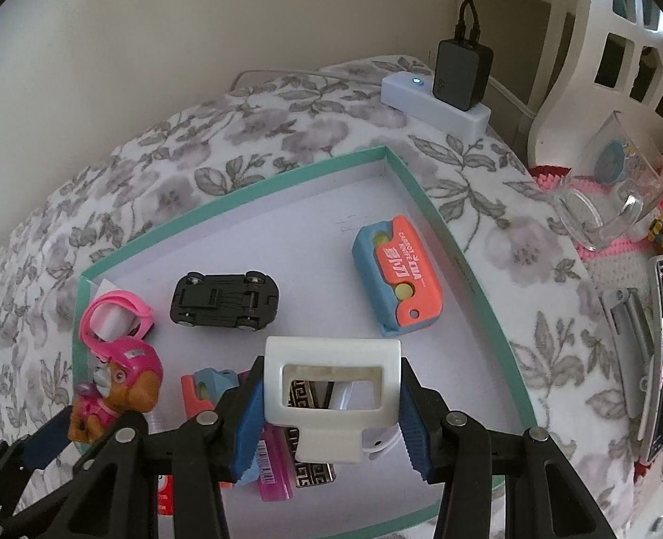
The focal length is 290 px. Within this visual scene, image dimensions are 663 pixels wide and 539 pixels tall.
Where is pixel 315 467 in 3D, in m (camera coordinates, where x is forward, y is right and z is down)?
(0.123, -0.008, 0.102)

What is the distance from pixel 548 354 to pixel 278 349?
0.572ft

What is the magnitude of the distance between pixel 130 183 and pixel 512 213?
407mm

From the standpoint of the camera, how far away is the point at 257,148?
265 millimetres

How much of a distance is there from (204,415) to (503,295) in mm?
186

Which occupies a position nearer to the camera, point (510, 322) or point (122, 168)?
point (510, 322)

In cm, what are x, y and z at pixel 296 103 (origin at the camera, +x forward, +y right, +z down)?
(29.9, -4.0, -19.6)

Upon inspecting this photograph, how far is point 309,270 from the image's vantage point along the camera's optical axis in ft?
0.635

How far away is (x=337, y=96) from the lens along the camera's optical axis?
29.9 centimetres

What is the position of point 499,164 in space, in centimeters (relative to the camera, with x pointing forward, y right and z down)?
(22.8, 15.8, -10.1)

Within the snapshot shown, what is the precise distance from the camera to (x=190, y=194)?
0.249m

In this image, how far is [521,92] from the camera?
262 millimetres

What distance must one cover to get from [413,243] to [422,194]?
38 mm

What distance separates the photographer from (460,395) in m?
0.146

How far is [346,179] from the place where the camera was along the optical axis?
21.8 centimetres

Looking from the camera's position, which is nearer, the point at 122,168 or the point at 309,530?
the point at 309,530

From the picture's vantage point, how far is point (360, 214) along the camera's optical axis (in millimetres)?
210

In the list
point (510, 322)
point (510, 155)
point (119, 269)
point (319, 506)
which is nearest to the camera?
point (319, 506)

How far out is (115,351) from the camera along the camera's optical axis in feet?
0.363

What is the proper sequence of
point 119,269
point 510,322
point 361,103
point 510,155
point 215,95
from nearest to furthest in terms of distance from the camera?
point 510,322, point 119,269, point 510,155, point 361,103, point 215,95

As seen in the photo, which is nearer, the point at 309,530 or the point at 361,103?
the point at 309,530

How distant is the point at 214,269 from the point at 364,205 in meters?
0.122

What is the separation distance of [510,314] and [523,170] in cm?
15.3
